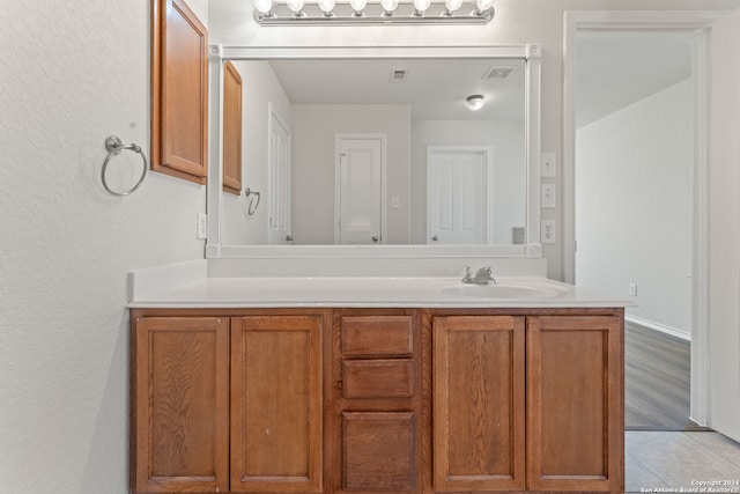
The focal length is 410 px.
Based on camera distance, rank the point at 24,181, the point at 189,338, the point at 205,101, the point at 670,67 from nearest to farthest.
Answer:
the point at 24,181 → the point at 189,338 → the point at 205,101 → the point at 670,67

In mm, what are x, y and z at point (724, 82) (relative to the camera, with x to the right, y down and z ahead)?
(1666, -772, 1933)

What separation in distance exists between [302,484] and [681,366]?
299 cm

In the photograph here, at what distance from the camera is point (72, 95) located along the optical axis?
1070 millimetres

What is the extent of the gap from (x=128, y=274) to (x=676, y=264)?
4.57 metres

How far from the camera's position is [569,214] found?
1.92 metres

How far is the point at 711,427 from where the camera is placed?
201cm

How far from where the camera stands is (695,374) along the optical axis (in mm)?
2105

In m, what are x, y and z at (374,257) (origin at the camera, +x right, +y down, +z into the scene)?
(0.02, 0.05, 1.94)

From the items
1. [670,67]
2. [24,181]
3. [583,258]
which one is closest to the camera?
[24,181]

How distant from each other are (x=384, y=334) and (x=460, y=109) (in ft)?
3.85

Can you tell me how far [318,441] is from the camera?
133cm

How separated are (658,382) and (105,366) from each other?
3060 millimetres

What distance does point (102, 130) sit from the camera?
1.19 metres

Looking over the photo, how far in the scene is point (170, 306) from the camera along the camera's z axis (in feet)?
4.35

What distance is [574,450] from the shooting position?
134 cm

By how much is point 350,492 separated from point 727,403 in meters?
1.83

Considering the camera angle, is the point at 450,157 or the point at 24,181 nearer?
the point at 24,181

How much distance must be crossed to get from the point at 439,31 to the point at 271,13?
777 mm

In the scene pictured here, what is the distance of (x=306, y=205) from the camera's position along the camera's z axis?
194cm

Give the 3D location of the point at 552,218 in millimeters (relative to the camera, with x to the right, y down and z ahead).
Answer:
(859, -136, 1938)

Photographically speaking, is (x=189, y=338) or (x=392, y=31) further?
(x=392, y=31)
